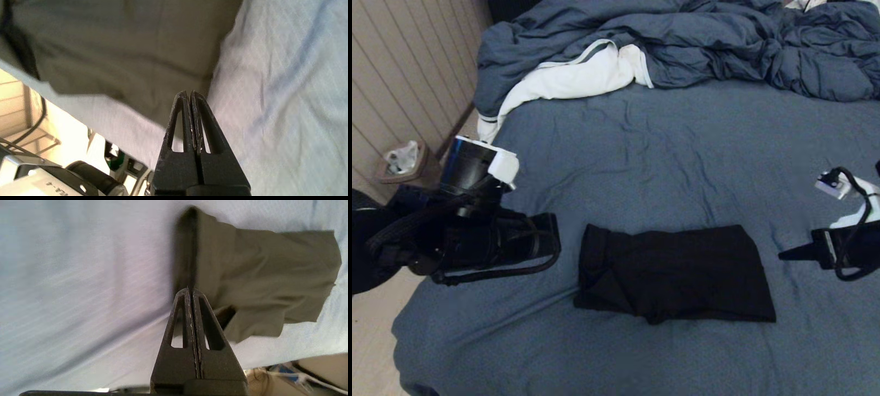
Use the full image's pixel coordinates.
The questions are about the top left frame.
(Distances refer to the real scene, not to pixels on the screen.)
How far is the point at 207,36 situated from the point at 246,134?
10.7 cm

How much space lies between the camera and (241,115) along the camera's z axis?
185 millimetres

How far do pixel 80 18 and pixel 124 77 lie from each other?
0.285 ft

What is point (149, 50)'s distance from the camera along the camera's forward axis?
0.196m

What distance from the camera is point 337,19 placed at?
13.3 centimetres

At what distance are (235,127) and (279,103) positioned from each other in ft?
0.160

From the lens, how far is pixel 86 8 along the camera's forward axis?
0.685 ft

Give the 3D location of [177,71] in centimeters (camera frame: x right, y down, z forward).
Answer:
(0.3, -2.8, 19.0)

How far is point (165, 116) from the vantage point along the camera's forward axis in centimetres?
21.0

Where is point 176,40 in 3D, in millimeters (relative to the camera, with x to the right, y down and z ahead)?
(3, -57, 179)

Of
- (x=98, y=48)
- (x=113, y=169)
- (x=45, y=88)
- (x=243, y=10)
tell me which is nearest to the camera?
(x=243, y=10)

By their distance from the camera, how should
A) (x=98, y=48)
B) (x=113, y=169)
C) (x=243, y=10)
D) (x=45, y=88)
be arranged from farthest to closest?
(x=113, y=169)
(x=45, y=88)
(x=98, y=48)
(x=243, y=10)

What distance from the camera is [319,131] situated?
0.515ft

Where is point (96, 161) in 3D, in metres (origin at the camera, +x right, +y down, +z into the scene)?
(-0.413, 0.335, 0.948)

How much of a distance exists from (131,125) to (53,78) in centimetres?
13.4

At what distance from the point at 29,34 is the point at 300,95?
33.7 centimetres

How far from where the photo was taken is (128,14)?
0.192 meters

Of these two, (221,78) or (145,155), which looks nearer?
(221,78)

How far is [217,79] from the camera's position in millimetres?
185

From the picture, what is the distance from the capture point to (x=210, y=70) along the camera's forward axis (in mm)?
182

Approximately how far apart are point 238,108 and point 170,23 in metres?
0.109

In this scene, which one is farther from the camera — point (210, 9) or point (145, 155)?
point (145, 155)

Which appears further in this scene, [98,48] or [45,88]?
[45,88]
